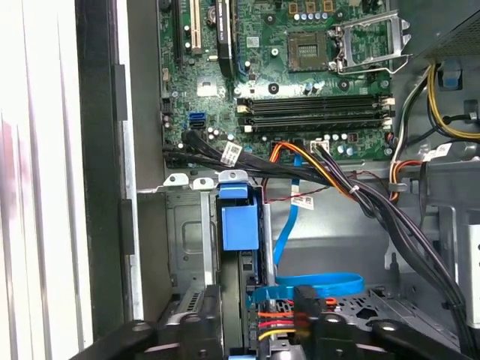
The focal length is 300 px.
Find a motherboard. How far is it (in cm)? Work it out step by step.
Location: (252, 79)
Opposite edges: (161, 80), (389, 80)
Size in the image = 389 - 161 = 228 px
True size ≈ 24.4 cm
Distance = focal length · true size / size in the image = 300 · 24.4 / 228 = 32.1 cm
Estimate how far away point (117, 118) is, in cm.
16.6
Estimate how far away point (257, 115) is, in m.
0.313
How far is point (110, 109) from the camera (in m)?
0.163
